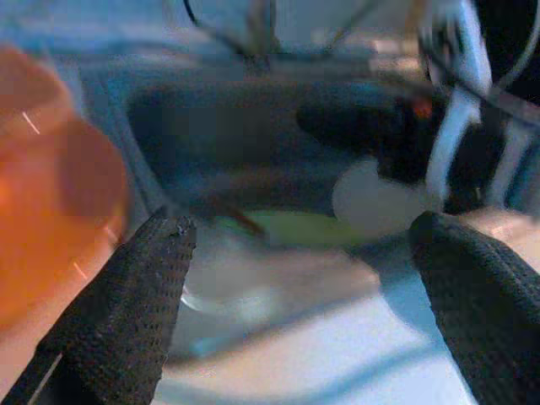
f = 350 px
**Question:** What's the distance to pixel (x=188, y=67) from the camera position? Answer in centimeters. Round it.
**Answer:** 45 cm

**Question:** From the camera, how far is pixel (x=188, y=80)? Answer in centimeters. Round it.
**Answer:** 44 cm

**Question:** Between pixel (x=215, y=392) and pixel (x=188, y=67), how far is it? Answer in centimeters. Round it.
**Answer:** 42 cm

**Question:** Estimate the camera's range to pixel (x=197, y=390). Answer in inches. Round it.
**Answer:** 5 in

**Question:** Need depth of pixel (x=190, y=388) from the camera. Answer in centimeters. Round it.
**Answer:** 14 cm

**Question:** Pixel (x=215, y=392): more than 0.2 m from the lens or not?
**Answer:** No

